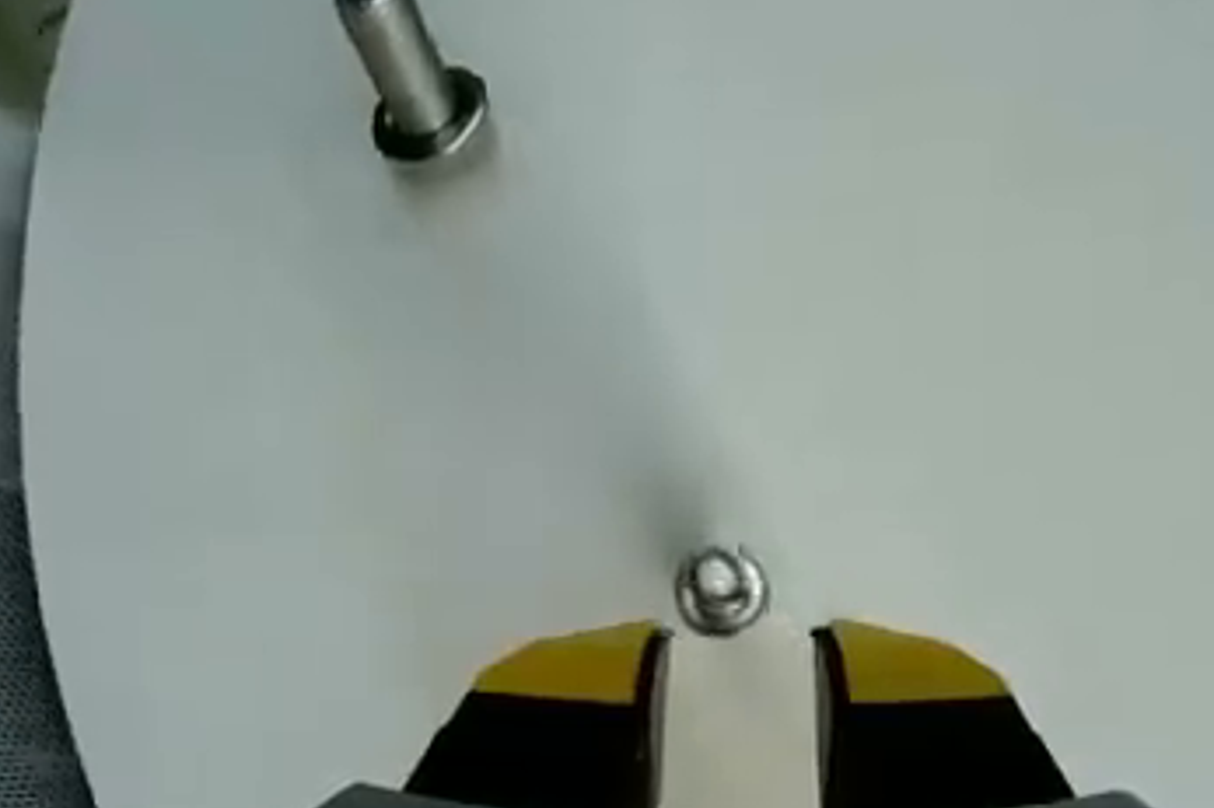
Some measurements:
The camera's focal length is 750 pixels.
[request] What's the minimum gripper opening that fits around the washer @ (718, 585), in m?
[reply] about 0.02 m
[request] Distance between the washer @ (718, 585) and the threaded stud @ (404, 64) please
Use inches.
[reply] about 6 in
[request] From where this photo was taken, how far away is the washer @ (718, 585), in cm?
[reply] about 16 cm
